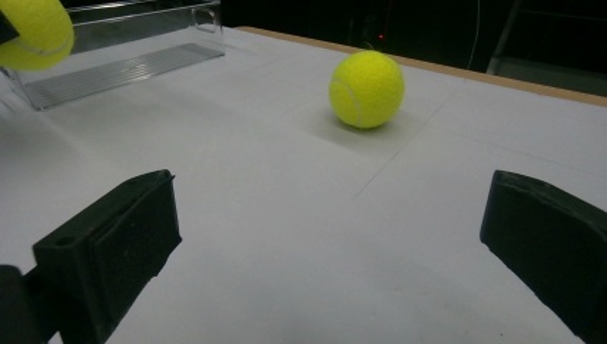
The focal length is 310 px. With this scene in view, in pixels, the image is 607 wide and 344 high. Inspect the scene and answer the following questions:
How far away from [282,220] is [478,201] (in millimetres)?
133

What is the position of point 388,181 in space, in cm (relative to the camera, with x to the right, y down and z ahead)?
(6.3, 0.7, 22.7)

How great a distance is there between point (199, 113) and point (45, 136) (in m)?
0.135

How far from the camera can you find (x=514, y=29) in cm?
130.5

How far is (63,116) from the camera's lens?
1.007ft

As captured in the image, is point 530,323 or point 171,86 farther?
point 171,86

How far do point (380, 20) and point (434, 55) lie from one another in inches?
16.43

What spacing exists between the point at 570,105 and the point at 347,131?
0.835ft

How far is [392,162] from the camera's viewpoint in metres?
0.246

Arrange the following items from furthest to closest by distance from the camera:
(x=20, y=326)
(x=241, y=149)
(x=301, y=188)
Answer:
(x=241, y=149) → (x=301, y=188) → (x=20, y=326)

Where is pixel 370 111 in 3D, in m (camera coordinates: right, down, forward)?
(0.055, -0.050, 0.257)

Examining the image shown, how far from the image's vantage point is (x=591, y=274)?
6.4 centimetres

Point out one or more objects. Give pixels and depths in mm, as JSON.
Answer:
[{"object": "free ball", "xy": [367, 89], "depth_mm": 248}, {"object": "held ball", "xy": [32, 32], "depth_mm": 209}]

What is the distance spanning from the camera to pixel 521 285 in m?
0.159

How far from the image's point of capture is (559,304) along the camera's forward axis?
0.071 m

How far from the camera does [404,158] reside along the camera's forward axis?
0.823 feet

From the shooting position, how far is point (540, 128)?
0.292 m

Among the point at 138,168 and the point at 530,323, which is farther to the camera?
the point at 138,168
